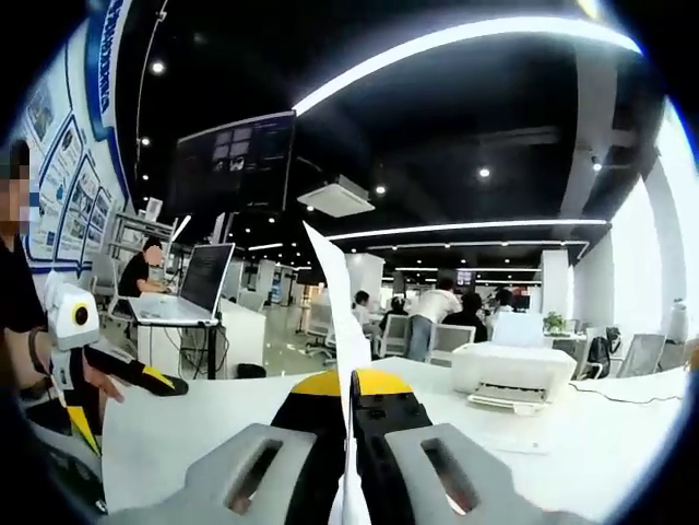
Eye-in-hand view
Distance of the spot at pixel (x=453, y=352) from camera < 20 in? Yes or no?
no
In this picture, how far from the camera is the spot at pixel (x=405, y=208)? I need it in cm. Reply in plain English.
From where the picture was taken, the spot at pixel (x=405, y=208) is about 408.4 cm away.
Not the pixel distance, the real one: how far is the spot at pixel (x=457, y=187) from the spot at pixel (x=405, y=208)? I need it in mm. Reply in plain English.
Taking depth into account, the spot at pixel (x=457, y=187) and the spot at pixel (x=405, y=208) are 1143 mm apart.
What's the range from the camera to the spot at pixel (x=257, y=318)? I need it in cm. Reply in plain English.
The z-distance from the camera to the spot at pixel (x=257, y=318) is 194.3 cm.
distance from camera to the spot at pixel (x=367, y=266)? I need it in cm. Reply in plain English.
The range from the camera to the spot at pixel (x=367, y=266) is 576.1 cm.
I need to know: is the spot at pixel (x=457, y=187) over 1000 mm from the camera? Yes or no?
yes
